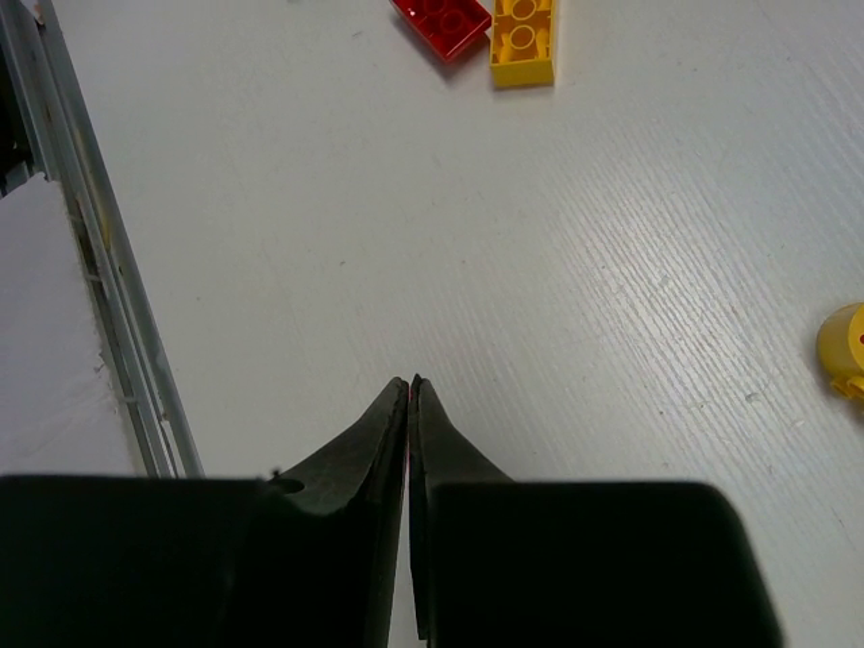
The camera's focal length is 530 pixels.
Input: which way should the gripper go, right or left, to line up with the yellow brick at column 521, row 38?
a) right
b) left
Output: a
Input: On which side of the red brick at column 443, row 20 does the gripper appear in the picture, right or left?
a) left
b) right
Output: a
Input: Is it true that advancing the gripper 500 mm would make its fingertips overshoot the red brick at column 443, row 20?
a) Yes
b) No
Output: a
